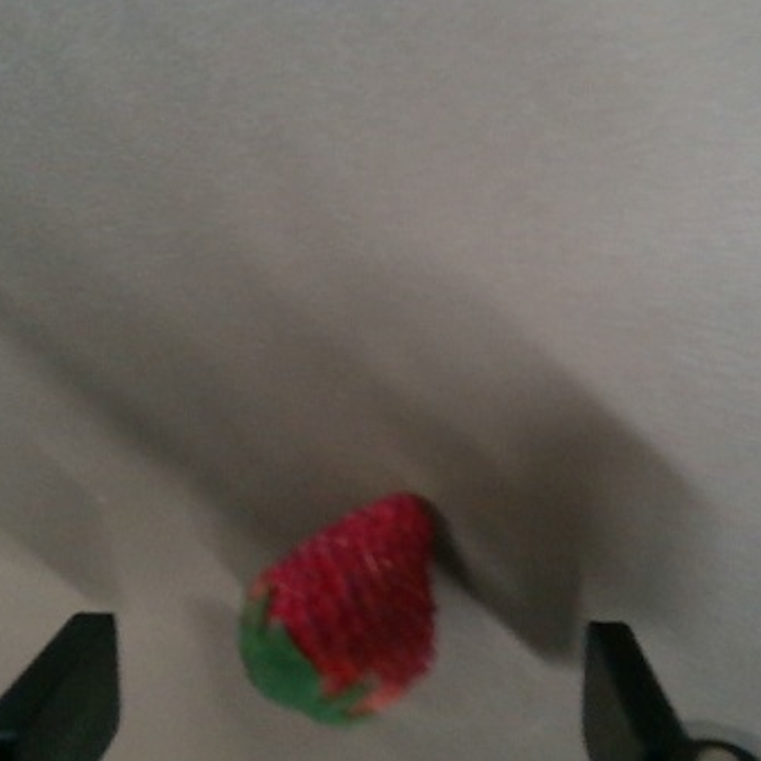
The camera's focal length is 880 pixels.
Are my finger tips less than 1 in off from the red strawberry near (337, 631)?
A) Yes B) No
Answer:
B)
